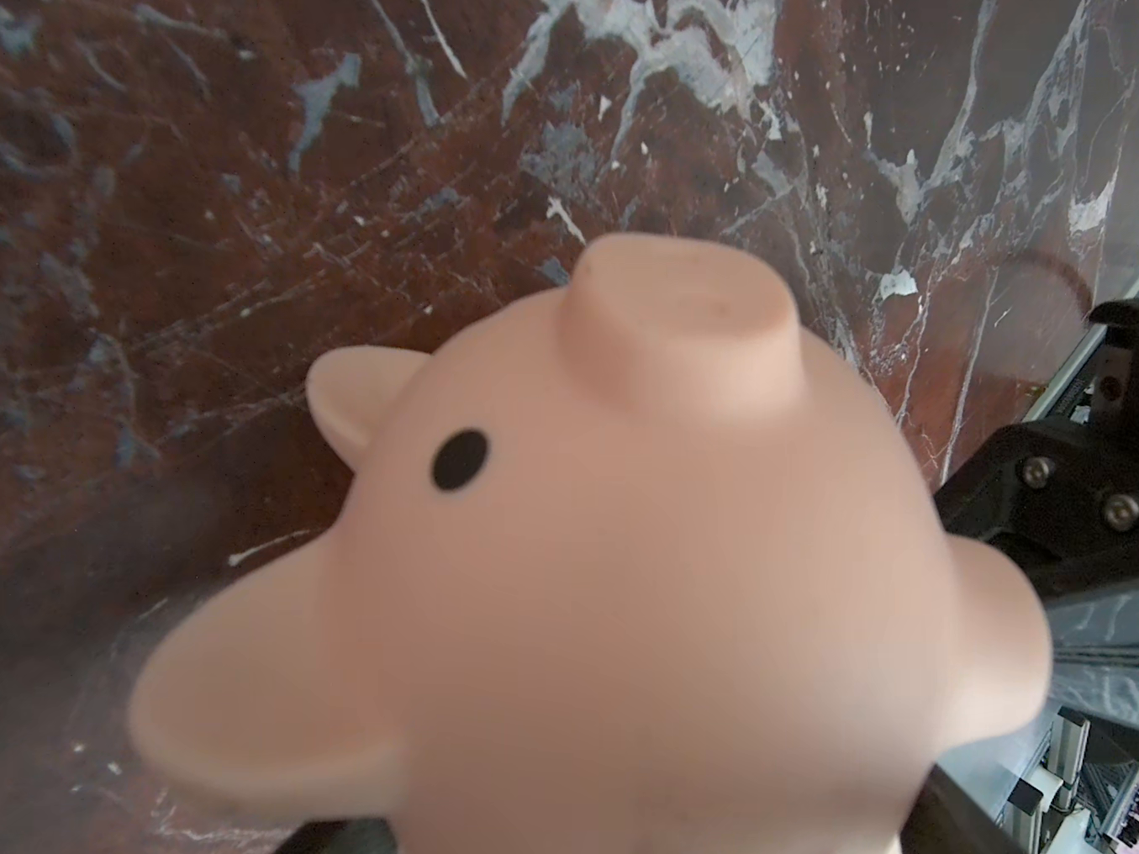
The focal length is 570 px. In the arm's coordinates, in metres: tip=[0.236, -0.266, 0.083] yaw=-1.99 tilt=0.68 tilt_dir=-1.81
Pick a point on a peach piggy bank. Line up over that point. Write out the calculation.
Peach piggy bank: pixel (554, 591)
Going straight down, the gripper lands at: (650, 792)
Gap right in the picture ~ -0.021 m
Gap up in the picture ~ 0.049 m
Picture right, in the arm's axes = (cos(yaw), sin(yaw)) = (cos(-1.99), sin(-1.99)) = (-0.407, -0.913)
Picture up, in the arm's axes = (-sin(yaw), cos(yaw)) = (0.913, -0.407)
Move = gap right * picture right + gap up * picture up = -0.021 * (-0.407, -0.913) + 0.049 * (0.913, -0.407) = (0.053, -0.001) m
New position = tip + move = (0.236, -0.266) + (0.053, -0.001) = (0.289, -0.267) m
Length of the move = sqrt(0.053**2 + (-0.001)**2) = 0.053 m
Lined up before moving (within 0.02 m)? 0.053 >= 0.02, so no
